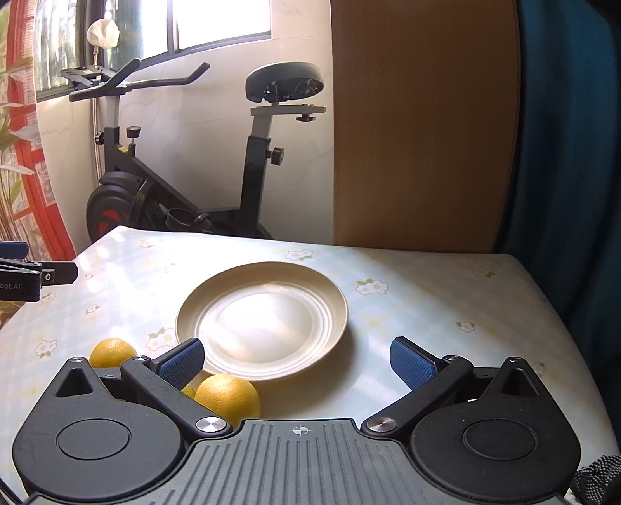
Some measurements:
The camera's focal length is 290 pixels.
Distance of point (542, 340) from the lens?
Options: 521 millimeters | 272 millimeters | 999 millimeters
272 millimeters
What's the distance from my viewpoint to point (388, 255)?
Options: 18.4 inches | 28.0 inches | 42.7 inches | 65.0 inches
18.4 inches
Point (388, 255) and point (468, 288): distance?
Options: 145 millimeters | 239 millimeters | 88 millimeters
145 millimeters
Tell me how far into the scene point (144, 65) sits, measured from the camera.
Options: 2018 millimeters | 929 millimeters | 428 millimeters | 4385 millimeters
929 millimeters
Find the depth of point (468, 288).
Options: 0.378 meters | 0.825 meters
0.378 meters
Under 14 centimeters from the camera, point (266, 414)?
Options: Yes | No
No
